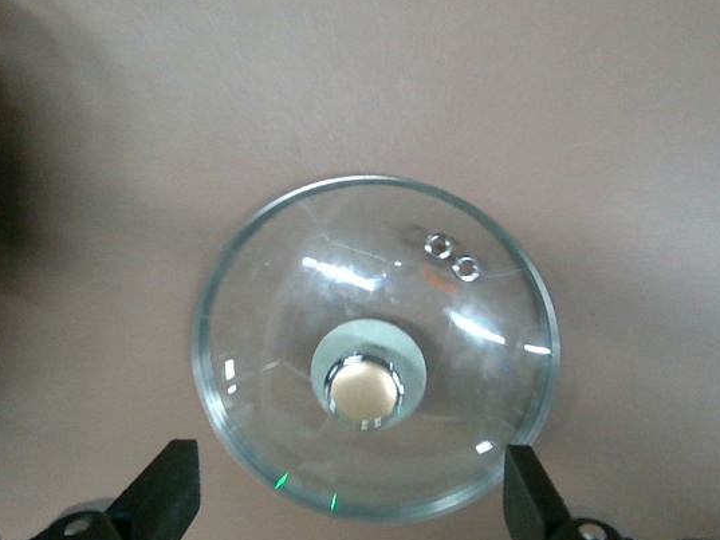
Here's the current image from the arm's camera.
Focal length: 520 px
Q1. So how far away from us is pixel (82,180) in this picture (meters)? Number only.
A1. 0.348

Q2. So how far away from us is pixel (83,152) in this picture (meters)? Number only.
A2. 0.344

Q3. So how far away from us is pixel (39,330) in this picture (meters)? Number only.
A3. 0.373

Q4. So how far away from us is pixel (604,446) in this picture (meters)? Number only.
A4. 0.351

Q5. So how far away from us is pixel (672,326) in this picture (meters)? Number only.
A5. 0.330

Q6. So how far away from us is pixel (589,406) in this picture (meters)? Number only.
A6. 0.346

